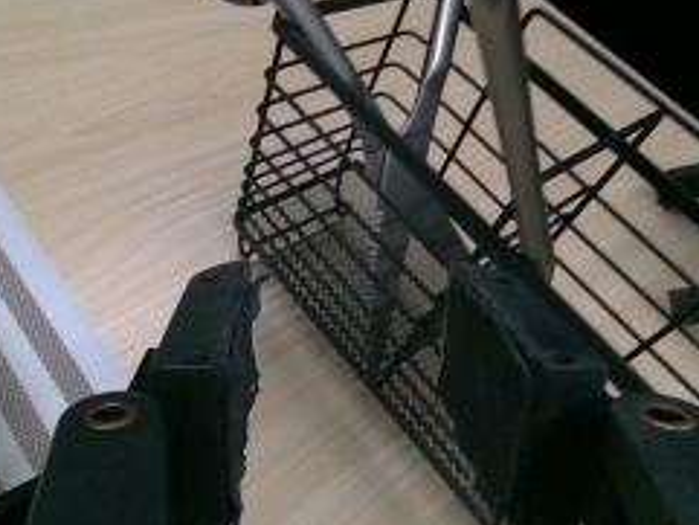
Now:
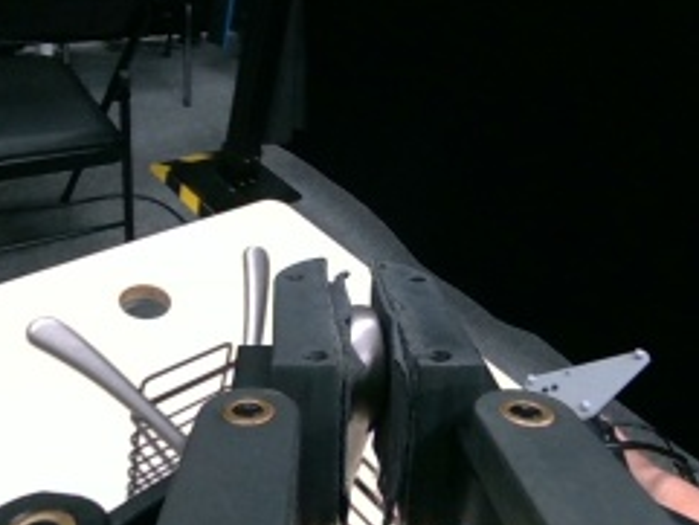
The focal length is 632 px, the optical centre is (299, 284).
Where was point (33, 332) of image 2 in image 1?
out of view
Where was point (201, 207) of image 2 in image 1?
out of view
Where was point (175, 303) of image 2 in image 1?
out of view
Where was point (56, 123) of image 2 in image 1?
out of view
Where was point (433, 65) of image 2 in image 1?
out of view
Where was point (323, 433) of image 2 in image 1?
on the gripper
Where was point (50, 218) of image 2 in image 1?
out of view
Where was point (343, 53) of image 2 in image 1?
out of view
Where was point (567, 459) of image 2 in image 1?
on the gripper
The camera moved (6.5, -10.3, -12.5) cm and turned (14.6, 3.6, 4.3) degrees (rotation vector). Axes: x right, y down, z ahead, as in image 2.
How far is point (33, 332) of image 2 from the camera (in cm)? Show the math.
Same point in image 1: out of view, so can't triangulate
Depth by eye ≈ 31.1 cm
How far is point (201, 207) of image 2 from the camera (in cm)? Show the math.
Same point in image 1: out of view, so can't triangulate
Depth by eye ≈ 180.4 cm
